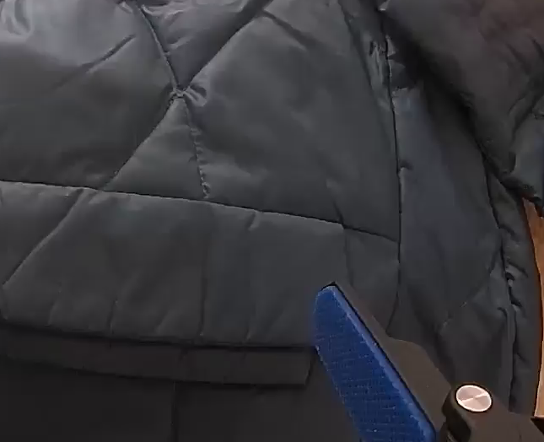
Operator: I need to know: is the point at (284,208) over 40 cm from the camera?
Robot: no
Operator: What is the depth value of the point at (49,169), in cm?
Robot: The camera sees the point at (49,169) at a depth of 15.9 cm.
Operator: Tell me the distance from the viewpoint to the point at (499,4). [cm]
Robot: The z-distance from the camera to the point at (499,4) is 25.7 cm.
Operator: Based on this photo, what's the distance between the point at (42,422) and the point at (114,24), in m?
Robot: The real-world distance between the point at (42,422) and the point at (114,24) is approximately 0.155 m.
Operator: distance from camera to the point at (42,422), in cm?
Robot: The point at (42,422) appears at a camera distance of 15.3 cm.
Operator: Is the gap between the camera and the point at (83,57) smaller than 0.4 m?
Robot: yes
